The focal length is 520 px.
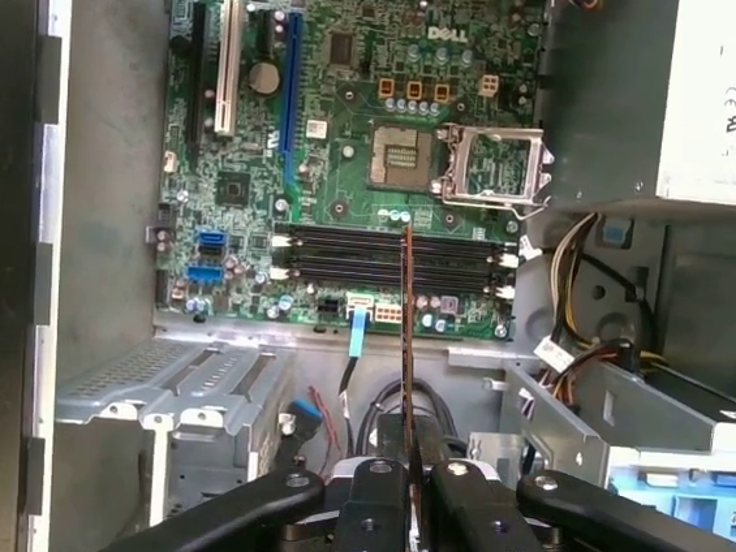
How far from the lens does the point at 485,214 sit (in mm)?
350

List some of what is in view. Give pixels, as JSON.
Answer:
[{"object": "ram", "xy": [405, 319]}]

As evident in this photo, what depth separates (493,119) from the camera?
13.55 inches

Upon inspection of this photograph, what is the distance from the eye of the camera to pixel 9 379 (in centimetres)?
19.4

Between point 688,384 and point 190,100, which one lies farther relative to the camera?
point 190,100

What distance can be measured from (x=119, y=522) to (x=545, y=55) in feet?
1.36

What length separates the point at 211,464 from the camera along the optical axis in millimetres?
378

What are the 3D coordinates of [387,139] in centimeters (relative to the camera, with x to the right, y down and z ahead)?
(1.3, -9.1, 34.4)

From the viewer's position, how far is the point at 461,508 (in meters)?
0.10

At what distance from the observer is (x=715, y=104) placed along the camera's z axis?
0.677 ft

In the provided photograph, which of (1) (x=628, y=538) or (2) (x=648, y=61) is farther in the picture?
(2) (x=648, y=61)

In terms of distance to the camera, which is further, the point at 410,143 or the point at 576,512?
the point at 410,143

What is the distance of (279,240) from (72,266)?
120 millimetres

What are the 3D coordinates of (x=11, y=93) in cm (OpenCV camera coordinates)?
(-13.0, -6.6, 18.5)

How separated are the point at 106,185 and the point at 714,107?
0.29m

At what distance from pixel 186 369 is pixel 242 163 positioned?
0.458 ft

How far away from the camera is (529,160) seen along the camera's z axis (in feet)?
1.07

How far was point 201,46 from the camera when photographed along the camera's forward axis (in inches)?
12.93
